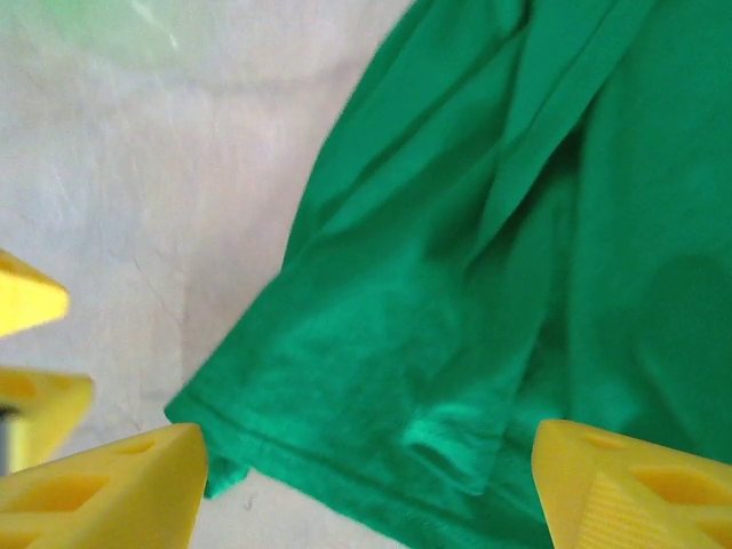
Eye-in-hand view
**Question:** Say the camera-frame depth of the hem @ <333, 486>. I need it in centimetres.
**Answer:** ~20.4cm

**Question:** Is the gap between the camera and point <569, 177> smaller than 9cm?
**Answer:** no

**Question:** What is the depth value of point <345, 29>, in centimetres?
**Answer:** ~23.8cm

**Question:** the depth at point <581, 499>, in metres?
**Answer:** ~0.073m

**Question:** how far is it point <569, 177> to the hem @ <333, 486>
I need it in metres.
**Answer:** ~0.167m

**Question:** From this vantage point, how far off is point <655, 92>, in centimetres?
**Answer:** ~16.9cm

